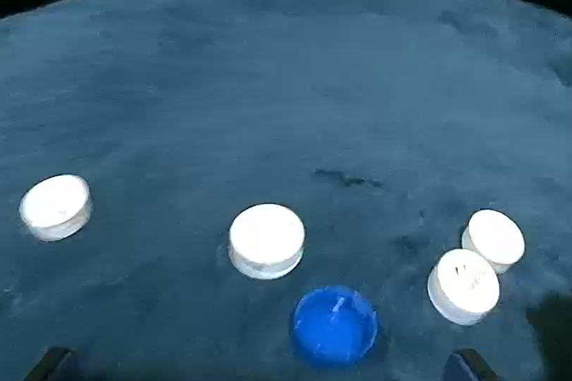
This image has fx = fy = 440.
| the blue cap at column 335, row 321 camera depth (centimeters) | 15 |
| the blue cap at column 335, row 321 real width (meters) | 0.03 |
